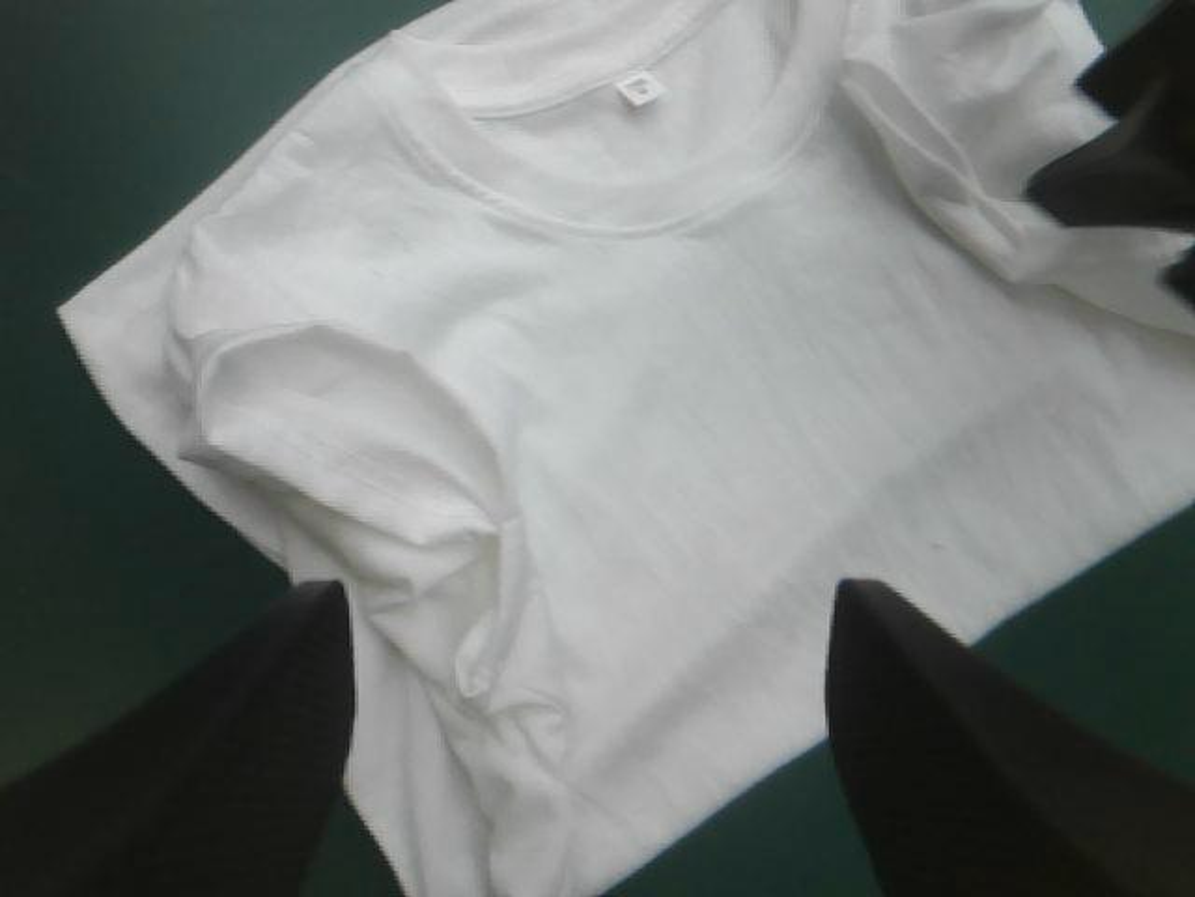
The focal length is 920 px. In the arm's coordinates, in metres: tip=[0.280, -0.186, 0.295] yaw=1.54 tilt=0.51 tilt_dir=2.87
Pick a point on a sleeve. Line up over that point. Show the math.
Sleeve: pixel (338, 430)
Going straight down, the gripper lands at: (521, 571)
Offset right in the picture ≈ -0.056 m
Offset up in the picture ≈ 0.045 m
Picture right, in the arm's axes = (cos(yaw), sin(yaw)) = (cos(1.54), sin(1.54)) = (0.031, 1.000)
Picture up, in the arm's axes = (-sin(yaw), cos(yaw)) = (-1.000, 0.031)
Move = offset right * picture right + offset up * picture up = -0.056 * (0.031, 1.000) + 0.045 * (-1.000, 0.031) = (-0.047, -0.055) m
Goal = tip + move = (0.280, -0.186) + (-0.047, -0.055) = (0.233, -0.241) m
Distance to move = sqrt((-0.047)^2 + (-0.055)^2) = 0.072 m
Lined up already (within 0.02 m)? 0.072 >= 0.02, so no
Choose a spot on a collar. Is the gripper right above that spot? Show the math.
Collar: pixel (635, 187)
Going straight down, the gripper lands at: (521, 571)
Offset right in the picture ≈ 0.048 m
Offset up in the picture ≈ 0.142 m
Picture right, in the arm's axes = (cos(yaw), sin(yaw)) = (cos(1.54), sin(1.54)) = (0.031, 1.000)
Picture up, in the arm's axes = (-sin(yaw), cos(yaw)) = (-1.000, 0.031)
Move = offset right * picture right + offset up * picture up = 0.048 * (0.031, 1.000) + 0.142 * (-1.000, 0.031) = (-0.141, 0.052) m
Goal = tip + move = (0.280, -0.186) + (-0.141, 0.052) = (0.139, -0.134) m
Distance to move = sqrt((-0.141)^2 + 0.052^2) = 0.150 m
Lined up (within 0.02 m)? 0.150 >= 0.02, so no
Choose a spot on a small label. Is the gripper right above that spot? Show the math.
Small label: pixel (639, 88)
Going straight down, the gripper lands at: (521, 571)
Offset right in the picture ≈ 0.050 m
Offset up in the picture ≈ 0.182 m
Picture right, in the arm's axes = (cos(yaw), sin(yaw)) = (cos(1.54), sin(1.54)) = (0.031, 1.000)
Picture up, in the arm's axes = (-sin(yaw), cos(yaw)) = (-1.000, 0.031)
Move = offset right * picture right + offset up * picture up = 0.050 * (0.031, 1.000) + 0.182 * (-1.000, 0.031) = (-0.180, 0.056) m
Goal = tip + move = (0.280, -0.186) + (-0.180, 0.056) = (0.100, -0.130) m
Distance to move = sqrt((-0.180)^2 + 0.056^2) = 0.189 m
Lined up (within 0.02 m)? 0.189 >= 0.02, so no
